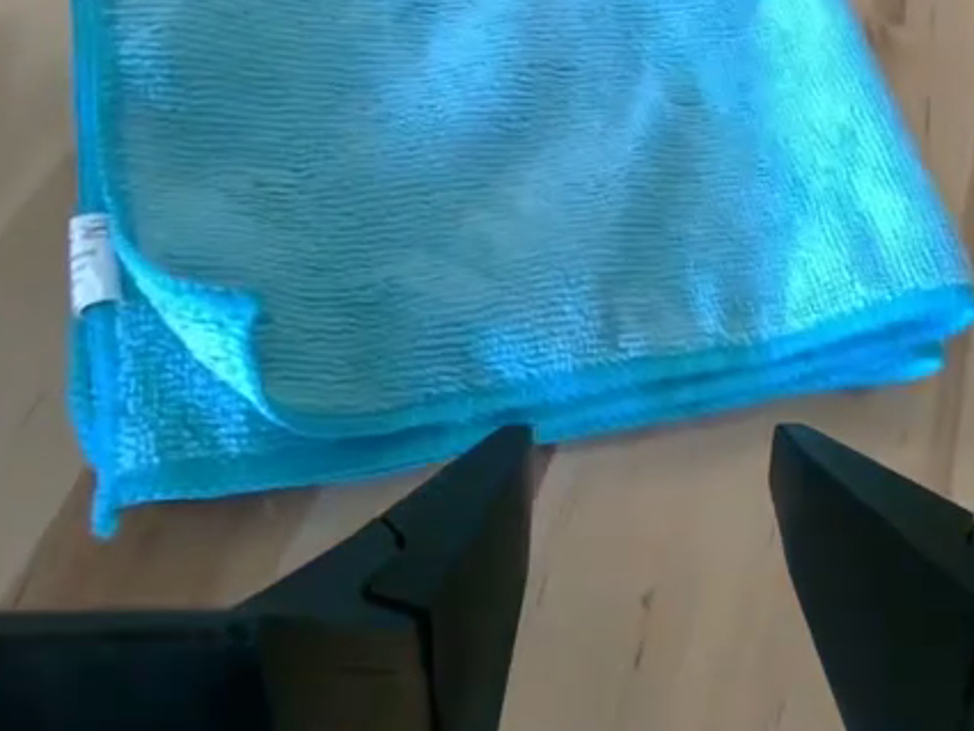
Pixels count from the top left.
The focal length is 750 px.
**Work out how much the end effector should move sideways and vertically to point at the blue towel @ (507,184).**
left 3.2 centimeters and up 2.8 centimeters

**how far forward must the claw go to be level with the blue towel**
8.3 centimeters

